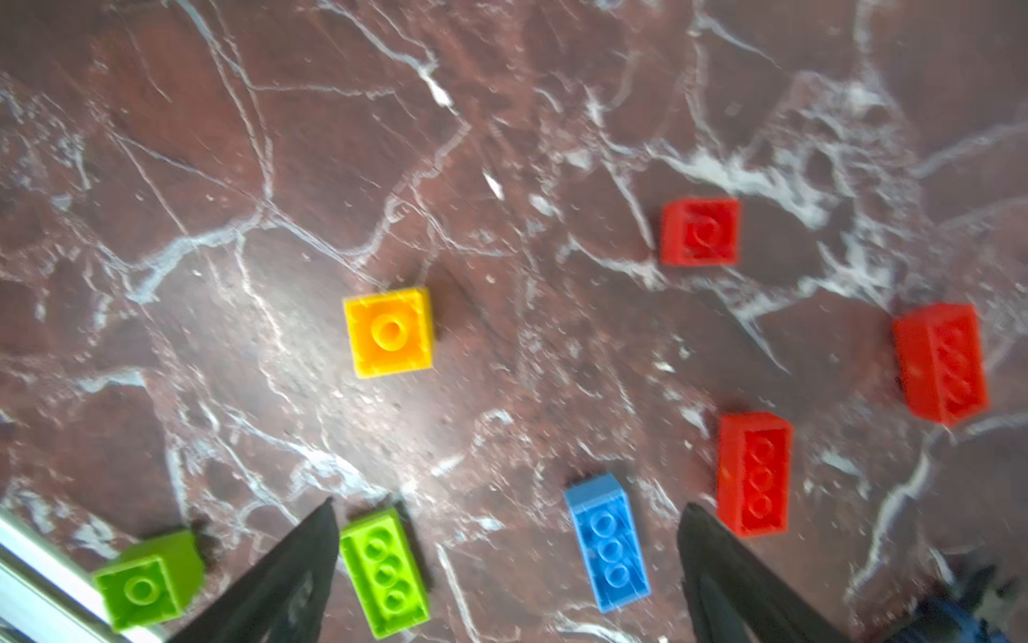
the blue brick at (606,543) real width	3.4 centimeters
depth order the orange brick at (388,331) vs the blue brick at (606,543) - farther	the blue brick
